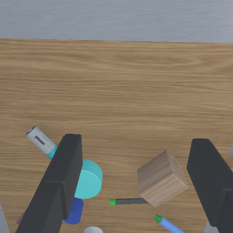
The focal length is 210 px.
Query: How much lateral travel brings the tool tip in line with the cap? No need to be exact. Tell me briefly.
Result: 7 centimetres left or so.
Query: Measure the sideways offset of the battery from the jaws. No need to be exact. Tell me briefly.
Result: About 11 centimetres left, I think.
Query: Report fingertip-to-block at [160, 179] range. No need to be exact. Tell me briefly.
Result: 15 centimetres in a straight line.
